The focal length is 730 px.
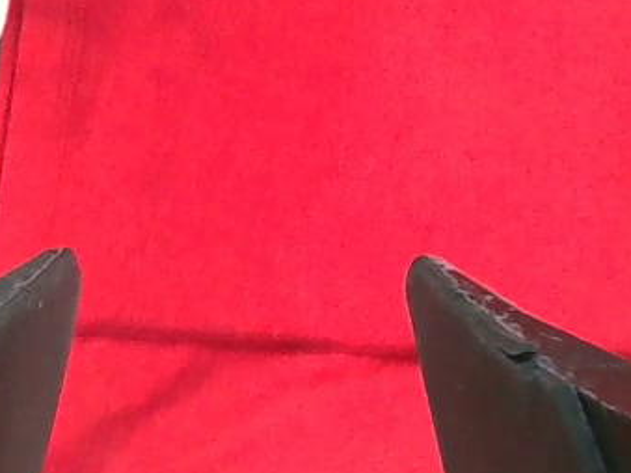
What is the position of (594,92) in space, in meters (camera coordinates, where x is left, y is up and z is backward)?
(-0.146, 0.076, -0.388)

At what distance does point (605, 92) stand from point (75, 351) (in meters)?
0.297

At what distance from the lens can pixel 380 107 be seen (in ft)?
1.107

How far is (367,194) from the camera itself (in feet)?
1.141

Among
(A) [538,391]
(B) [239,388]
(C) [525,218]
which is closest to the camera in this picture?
(A) [538,391]

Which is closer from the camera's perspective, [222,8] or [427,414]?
[222,8]

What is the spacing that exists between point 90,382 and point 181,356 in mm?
42

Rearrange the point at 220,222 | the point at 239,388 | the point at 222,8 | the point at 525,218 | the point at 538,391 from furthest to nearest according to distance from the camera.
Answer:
1. the point at 525,218
2. the point at 239,388
3. the point at 220,222
4. the point at 222,8
5. the point at 538,391

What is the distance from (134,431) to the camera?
1.080 ft

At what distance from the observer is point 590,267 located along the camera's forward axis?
0.423 m

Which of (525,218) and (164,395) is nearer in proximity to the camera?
(164,395)

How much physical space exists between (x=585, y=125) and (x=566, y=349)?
0.320m

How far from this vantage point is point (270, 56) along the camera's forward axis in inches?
12.11

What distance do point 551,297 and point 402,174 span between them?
4.97 inches

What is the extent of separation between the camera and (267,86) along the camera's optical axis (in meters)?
0.311

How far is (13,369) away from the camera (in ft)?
0.350

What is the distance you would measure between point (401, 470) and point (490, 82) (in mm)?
210

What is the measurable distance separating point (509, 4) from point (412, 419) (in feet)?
0.715

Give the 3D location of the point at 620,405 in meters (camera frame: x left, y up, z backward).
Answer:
(-0.031, -0.017, -0.079)

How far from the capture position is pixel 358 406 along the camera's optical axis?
38.0 cm

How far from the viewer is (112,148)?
0.952ft

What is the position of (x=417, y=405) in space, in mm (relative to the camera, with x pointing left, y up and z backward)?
(-53, -88, -395)

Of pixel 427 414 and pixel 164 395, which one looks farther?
pixel 427 414
